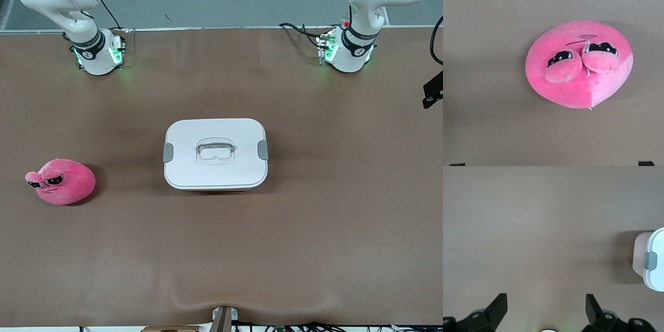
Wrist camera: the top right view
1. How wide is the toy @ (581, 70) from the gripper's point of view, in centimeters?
In reality, the toy @ (581, 70) is 16.8 cm wide.
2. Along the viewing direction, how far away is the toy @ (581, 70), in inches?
The toy @ (581, 70) lies at roughly 17.4 in from the camera.
